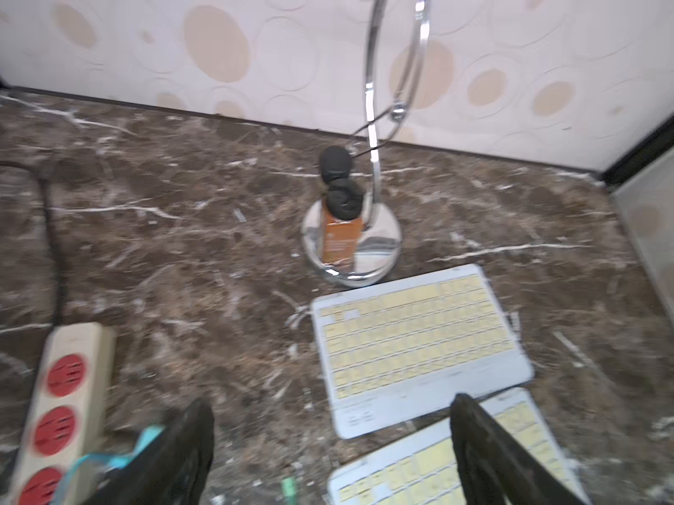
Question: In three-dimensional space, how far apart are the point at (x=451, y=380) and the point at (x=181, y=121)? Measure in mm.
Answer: ~569 millimetres

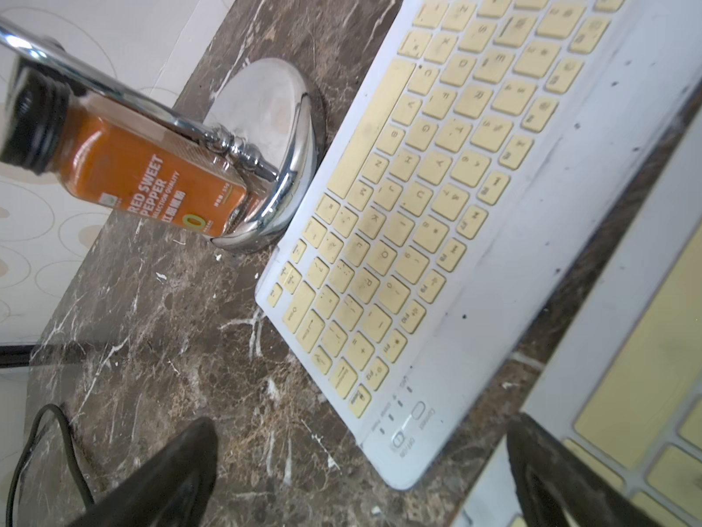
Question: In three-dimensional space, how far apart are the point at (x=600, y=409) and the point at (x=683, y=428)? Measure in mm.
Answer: ~20 millimetres

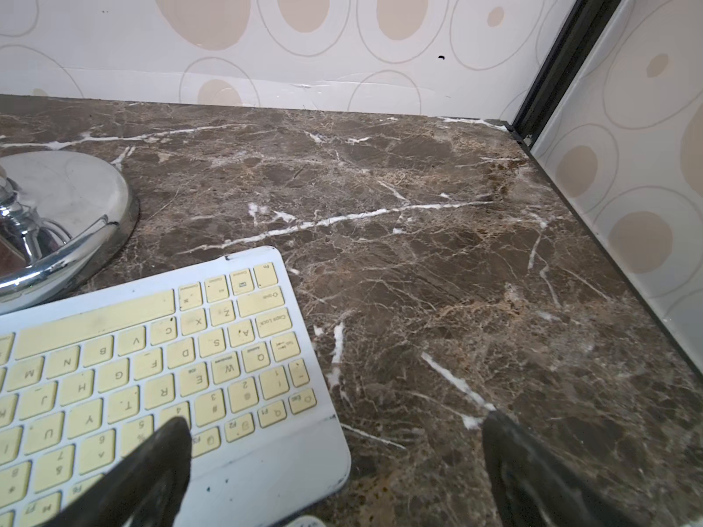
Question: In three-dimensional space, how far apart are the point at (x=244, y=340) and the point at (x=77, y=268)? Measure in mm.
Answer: ~121 millimetres

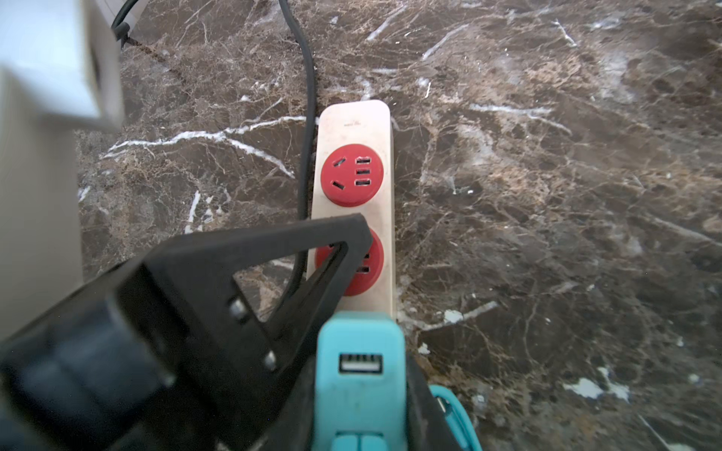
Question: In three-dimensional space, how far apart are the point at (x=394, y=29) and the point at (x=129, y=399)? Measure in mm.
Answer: ~254 millimetres

